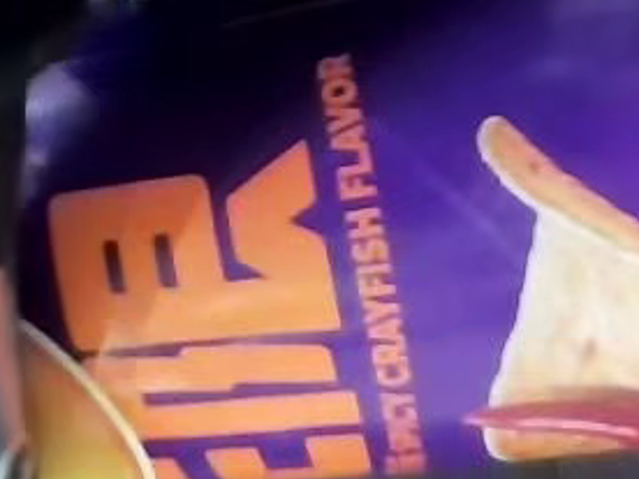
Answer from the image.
i need the depth for the surface at x=591, y=274
Answer:
around 91 millimeters
Report the depth value at the chips can at x=429, y=230.
Answer:
around 86 millimeters
what is distance of the surface at x=531, y=183 to the camera
Answer:
around 87 millimeters
What's the distance from my viewpoint to the surface at x=445, y=459?
Answer:
around 98 millimeters
Judge whether the surface at x=545, y=12 lies more than 50 millimeters away from the camera.
Answer:
yep
How far does the surface at x=531, y=183 sit from the chips can at x=429, y=230?
Answer:
around 12 millimeters
Depth to the surface at x=211, y=135, please.
Answer:
around 82 millimeters
